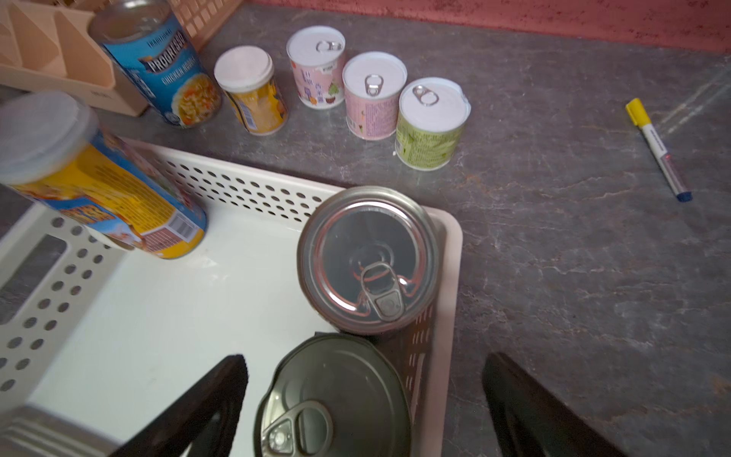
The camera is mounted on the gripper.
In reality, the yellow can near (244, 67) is 5.9 cm wide.
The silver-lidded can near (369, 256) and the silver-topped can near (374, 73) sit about 23.4 cm from each other.
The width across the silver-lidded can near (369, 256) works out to 8.4 cm.
